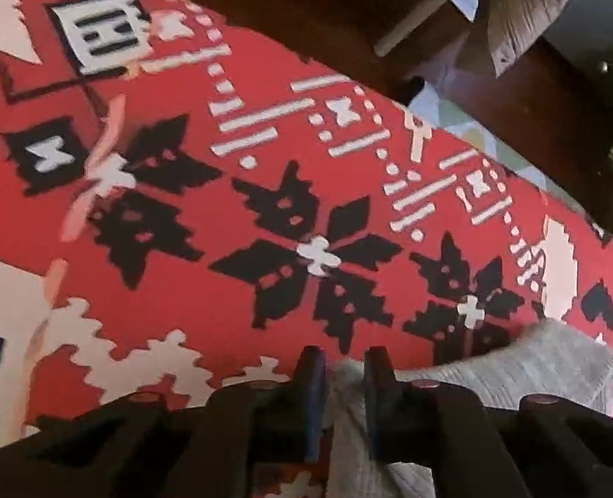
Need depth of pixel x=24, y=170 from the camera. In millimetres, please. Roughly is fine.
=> 157 millimetres
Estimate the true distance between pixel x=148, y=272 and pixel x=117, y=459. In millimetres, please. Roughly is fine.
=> 103 millimetres
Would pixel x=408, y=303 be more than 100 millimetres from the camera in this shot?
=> yep
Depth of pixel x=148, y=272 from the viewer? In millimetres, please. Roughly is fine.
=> 172 millimetres
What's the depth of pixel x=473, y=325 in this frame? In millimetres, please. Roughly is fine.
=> 238 millimetres
